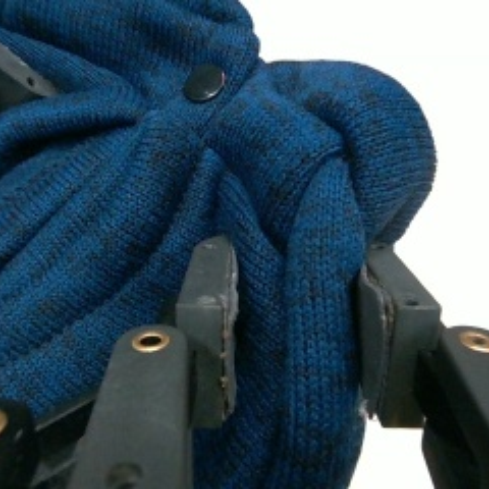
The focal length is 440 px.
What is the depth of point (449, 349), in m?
0.07
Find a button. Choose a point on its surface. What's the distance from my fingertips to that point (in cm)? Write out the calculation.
Where the fingertips would meet: at (284, 270), depth ≈ 11.2 cm
Button: at (202, 84), depth ≈ 11.0 cm
Forward = object depth - fingertip depth = 11.0 - 11.2 = -0.2 cm
Right of the fingertips ≈ -2.1 cm
Down from the fingertips ≈ -4.6 cm
Distance = √(forward² + right² + down²) = √((-0.2)² + (-2.1)² + (-4.6)²) = 5.1 cm
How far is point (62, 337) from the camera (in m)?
0.10
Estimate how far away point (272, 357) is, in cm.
8.7
